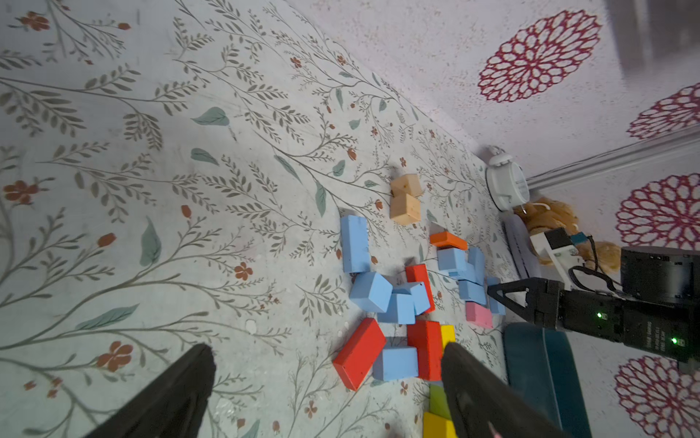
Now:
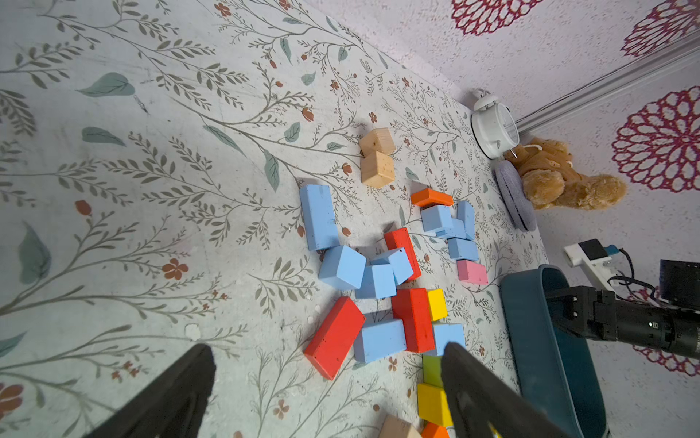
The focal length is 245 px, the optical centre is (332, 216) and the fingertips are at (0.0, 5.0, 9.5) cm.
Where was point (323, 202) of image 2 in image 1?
[360, 231]
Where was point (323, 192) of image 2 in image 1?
[360, 223]
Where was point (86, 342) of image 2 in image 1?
[177, 320]
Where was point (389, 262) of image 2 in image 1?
[410, 293]
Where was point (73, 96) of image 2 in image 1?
[188, 123]
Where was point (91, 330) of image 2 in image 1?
[181, 311]
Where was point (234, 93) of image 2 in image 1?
[298, 131]
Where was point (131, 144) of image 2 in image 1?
[222, 165]
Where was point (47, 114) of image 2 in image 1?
[170, 135]
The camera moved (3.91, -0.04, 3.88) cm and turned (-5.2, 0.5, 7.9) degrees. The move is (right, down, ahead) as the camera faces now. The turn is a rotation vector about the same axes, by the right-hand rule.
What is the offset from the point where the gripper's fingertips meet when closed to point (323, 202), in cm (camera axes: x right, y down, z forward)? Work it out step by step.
Same point in image 1: (360, 231)
Lens distortion: small
With the camera's turn undone = (360, 231) rotated by (5.2, -0.5, -7.9) degrees = (358, 205)
Disparity in x = 358 - 323 = 35 px
Pixels from centre = 358 - 332 = 26 px
Depth = (focal length * move right - pixels from centre * move ahead) / disparity = (245 * 3.91 - 26 * 3.88) / 35 = (957.95 - 100.88) / 35 = 857.07 / 35 = 24.5 cm
Right of the camera = (x - centre x) * depth / focal length = (323 - 332) * 24.5 / 245 = -0.9 cm
Down from the camera = (y - centre y) * depth / focal length = (202 - 216) * 24.5 / 245 = -1.4 cm
From the fingertips = (right, down, depth) - fingertips = (-0.9, -1.4, 24.5) - (0.0, 5.0, 9.5) = (-0.9, -6.4, 15.0) cm
Between the fingers? no
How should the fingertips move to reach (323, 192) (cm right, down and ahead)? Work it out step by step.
Same point in image 1: (360, 223)
Lens distortion: small
With the camera's turn undone = (360, 223) rotated by (5.2, -0.5, -7.9) degrees = (357, 197)
Disparity in x = 357 - 323 = 34 px
Pixels from centre = 357 - 332 = 25 px
Depth = (focal length * move right - pixels from centre * move ahead) / disparity = (245 * 3.91 - 25 * 3.88) / 34 = (957.95 - 97) / 34 = 860.95 / 34 = 25.3 cm
Right of the camera = (x - centre x) * depth / focal length = (323 - 332) * 25.3 / 245 = -0.9 cm
Down from the camera = (y - centre y) * depth / focal length = (192 - 216) * 25.3 / 245 = -2.5 cm
From the fingertips = (right, down, depth) - fingertips = (-0.9, -2.5, 25.3) - (0.0, 5.0, 9.5) = (-0.9, -7.5, 15.8) cm
Between the fingers? no
